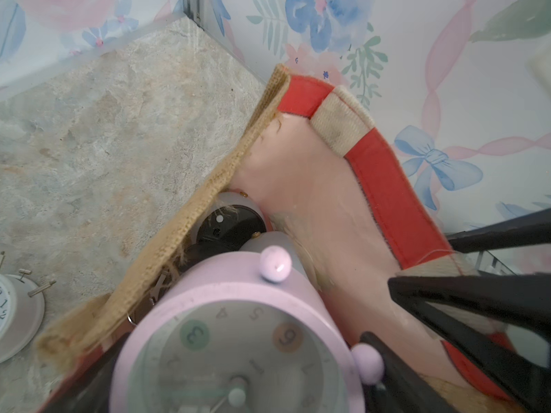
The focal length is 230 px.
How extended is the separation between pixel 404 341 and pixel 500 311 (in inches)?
3.60

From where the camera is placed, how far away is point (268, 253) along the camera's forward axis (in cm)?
7.6

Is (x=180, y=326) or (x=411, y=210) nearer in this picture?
(x=180, y=326)

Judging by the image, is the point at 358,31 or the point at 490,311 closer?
the point at 490,311

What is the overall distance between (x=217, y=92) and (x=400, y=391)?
462 mm

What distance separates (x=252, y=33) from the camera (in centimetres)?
48.6

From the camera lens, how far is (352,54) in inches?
15.94

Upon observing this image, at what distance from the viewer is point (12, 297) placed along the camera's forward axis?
206 millimetres

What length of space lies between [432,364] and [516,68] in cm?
34.6

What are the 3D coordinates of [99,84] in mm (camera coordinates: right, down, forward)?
(-295, -191, 363)

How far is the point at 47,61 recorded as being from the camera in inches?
13.91

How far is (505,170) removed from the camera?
0.383m

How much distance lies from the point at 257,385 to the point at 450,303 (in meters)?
0.100

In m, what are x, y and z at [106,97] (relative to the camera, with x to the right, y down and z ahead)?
(-0.278, -0.167, 0.359)

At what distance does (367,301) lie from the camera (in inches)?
7.74

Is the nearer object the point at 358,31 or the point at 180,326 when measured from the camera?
the point at 180,326

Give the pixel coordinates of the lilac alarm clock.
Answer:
[233, 322]

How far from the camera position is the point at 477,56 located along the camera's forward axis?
0.322 m
